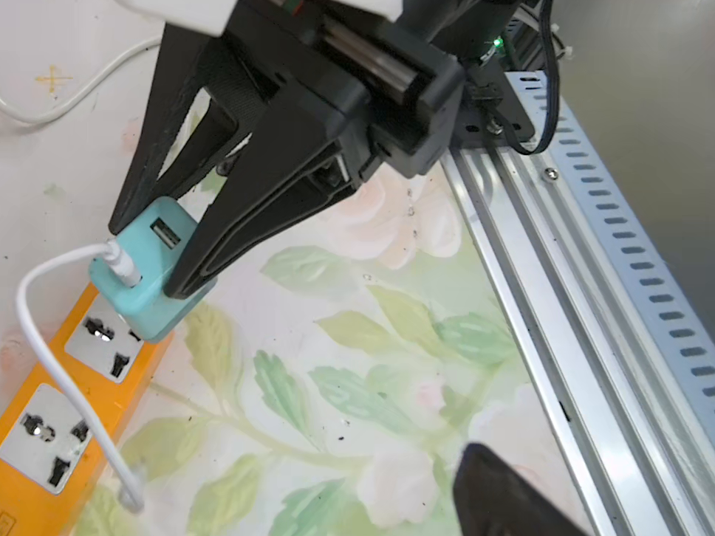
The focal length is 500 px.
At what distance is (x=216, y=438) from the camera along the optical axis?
0.267 m

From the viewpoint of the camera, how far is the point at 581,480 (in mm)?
330

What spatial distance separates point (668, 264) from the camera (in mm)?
419

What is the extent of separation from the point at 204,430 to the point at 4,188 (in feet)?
0.632

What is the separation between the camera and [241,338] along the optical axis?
11.49 inches

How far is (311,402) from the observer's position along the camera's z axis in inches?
11.50

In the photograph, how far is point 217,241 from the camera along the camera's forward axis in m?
0.149

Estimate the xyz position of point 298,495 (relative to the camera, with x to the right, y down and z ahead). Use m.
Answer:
(-0.033, 0.108, 0.272)

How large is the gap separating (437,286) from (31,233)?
0.262 metres

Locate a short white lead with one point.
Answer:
(72, 391)

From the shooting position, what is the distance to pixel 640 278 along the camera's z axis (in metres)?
0.405

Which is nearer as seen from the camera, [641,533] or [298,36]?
[298,36]

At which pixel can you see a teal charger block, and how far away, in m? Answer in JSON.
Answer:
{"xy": [149, 267], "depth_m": 0.156}

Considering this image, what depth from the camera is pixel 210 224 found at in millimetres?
149

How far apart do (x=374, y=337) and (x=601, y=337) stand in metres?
0.148

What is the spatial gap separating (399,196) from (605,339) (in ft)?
0.487

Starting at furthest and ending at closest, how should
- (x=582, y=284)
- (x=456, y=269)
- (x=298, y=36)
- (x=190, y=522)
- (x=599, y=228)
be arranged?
(x=599, y=228)
(x=582, y=284)
(x=456, y=269)
(x=190, y=522)
(x=298, y=36)

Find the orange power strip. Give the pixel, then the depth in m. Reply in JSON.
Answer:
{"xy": [31, 481], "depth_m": 0.202}

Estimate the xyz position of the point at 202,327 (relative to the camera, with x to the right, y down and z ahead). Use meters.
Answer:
(-0.091, 0.033, 0.286)

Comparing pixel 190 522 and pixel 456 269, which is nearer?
pixel 190 522
